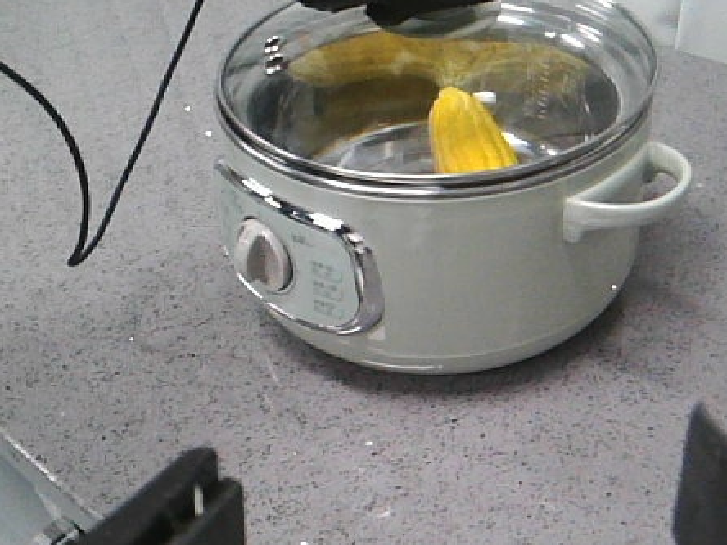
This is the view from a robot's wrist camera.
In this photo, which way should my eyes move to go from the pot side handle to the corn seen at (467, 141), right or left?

left

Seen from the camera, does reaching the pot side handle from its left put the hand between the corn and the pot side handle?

yes

